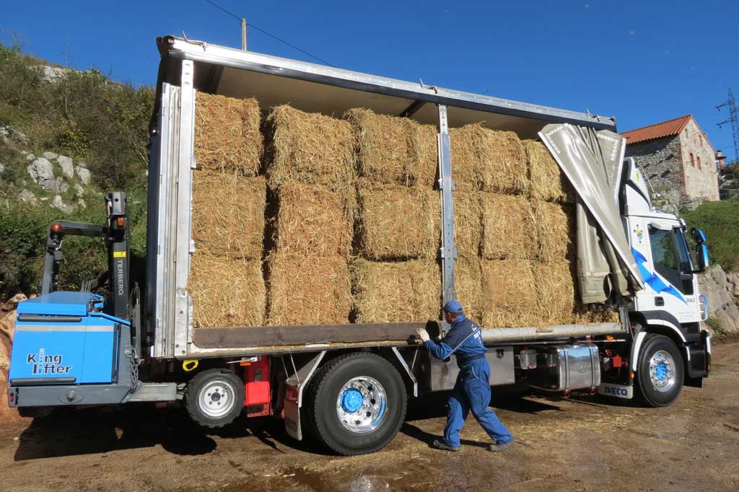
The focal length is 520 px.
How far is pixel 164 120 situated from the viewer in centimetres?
479

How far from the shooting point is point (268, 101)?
638 cm

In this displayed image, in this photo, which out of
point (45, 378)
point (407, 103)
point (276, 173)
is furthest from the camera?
point (407, 103)

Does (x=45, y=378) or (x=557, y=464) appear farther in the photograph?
(x=557, y=464)

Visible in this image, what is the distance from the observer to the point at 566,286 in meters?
6.89

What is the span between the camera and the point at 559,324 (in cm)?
679

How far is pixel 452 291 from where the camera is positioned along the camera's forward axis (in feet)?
19.8

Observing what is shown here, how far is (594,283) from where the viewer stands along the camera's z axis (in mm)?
6926

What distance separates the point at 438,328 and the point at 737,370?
922 centimetres

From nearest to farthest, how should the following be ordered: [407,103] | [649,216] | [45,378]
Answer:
[45,378] < [407,103] < [649,216]

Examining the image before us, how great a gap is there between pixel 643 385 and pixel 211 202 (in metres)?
6.69

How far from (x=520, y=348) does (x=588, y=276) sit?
51.6 inches

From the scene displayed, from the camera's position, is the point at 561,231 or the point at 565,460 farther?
the point at 561,231

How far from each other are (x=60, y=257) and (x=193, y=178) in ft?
8.54

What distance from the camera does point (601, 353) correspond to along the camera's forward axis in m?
7.82

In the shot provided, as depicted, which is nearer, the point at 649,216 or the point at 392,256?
the point at 392,256

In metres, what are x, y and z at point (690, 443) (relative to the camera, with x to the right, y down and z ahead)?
(3.75, 2.31, 6.05)

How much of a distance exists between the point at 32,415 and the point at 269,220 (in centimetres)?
274

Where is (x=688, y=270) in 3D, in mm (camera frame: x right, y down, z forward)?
(5198, 405, 8422)

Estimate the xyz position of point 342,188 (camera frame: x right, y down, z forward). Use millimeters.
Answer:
(-296, -627, 5656)

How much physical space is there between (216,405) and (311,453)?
4.05 ft

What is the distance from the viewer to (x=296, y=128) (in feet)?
17.6

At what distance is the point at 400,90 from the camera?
5988mm
